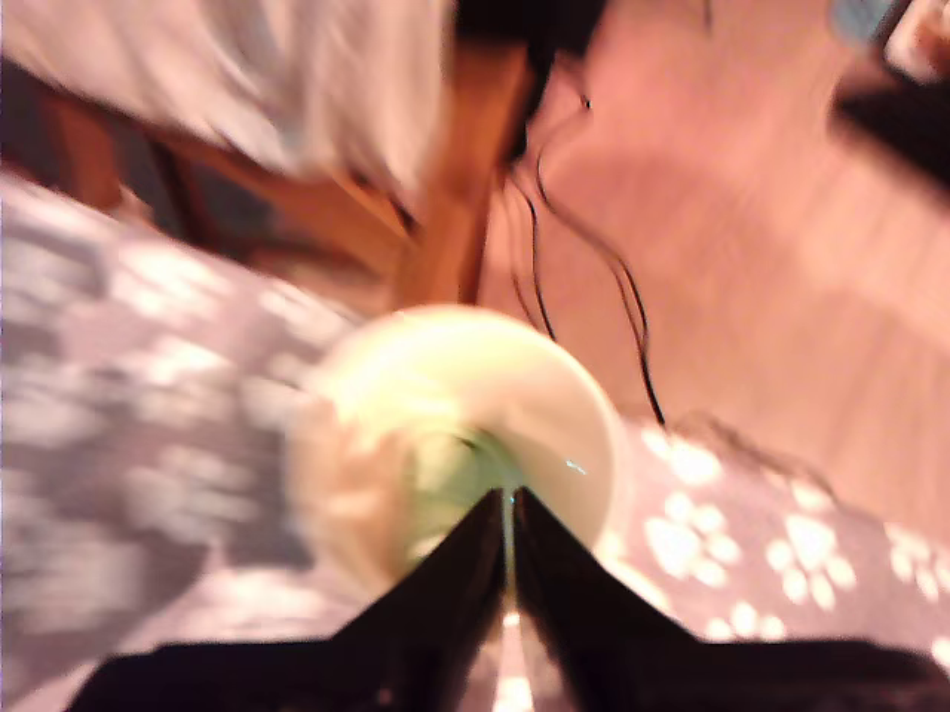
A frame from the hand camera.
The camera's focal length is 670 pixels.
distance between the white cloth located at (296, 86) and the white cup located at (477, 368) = 24.6 cm
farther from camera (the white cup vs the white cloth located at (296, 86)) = the white cloth
